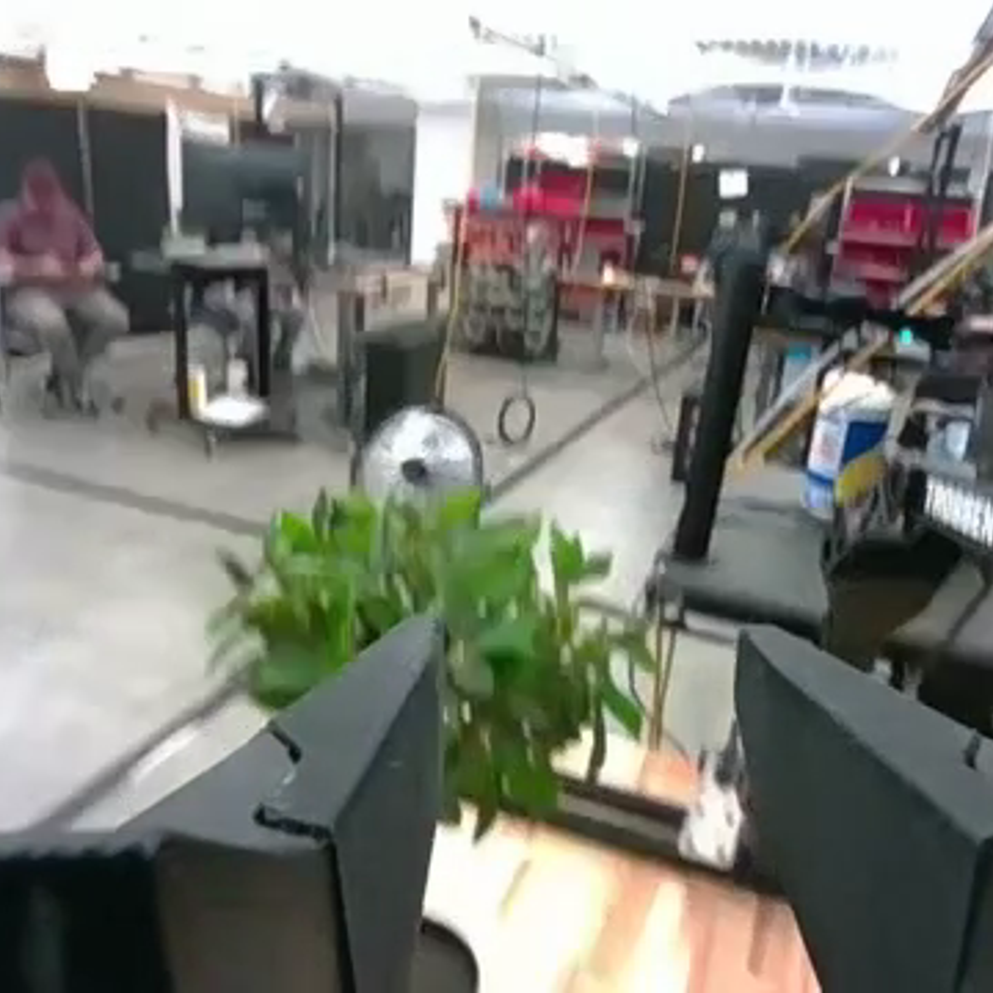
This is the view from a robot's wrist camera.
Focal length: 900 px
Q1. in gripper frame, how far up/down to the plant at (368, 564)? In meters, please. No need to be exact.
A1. down 0.14 meters

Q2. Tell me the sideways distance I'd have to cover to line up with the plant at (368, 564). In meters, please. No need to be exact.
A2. left 0.09 meters

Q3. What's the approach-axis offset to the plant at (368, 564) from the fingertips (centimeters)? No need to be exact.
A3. about 35 centimeters

